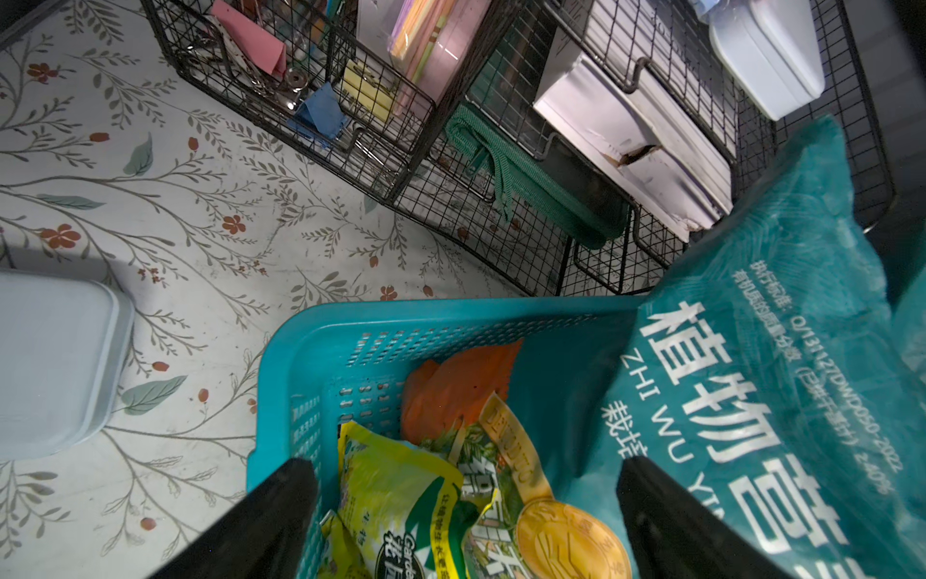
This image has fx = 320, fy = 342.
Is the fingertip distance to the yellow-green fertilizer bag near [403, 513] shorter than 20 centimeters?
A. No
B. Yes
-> B
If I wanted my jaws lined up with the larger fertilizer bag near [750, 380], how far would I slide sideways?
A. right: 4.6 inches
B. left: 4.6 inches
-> A
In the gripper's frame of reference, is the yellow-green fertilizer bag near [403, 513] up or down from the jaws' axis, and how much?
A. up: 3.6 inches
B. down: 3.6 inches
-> B
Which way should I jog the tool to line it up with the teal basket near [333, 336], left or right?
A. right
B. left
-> B
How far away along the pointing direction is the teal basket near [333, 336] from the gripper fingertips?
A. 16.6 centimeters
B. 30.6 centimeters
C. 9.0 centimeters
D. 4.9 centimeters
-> C
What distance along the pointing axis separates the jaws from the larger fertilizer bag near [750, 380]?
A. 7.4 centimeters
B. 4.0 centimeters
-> B
